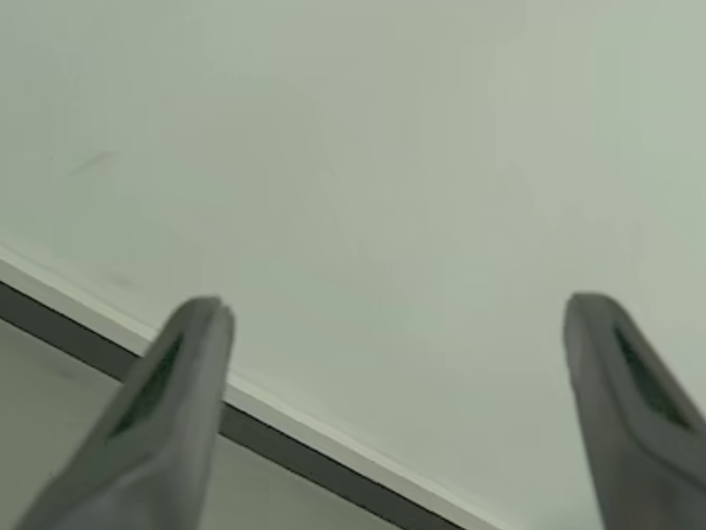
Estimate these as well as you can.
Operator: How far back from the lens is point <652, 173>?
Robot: Its depth is about 0.660 metres.
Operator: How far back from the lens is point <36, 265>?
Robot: Its depth is about 0.743 metres.
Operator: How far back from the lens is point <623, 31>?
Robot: Its depth is about 0.604 metres.
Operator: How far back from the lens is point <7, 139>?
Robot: Its depth is about 0.683 metres.
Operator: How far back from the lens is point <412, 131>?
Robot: Its depth is about 0.656 metres.
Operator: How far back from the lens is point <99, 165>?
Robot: Its depth is about 0.689 metres.
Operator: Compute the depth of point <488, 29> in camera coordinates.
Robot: 0.611 metres or so.
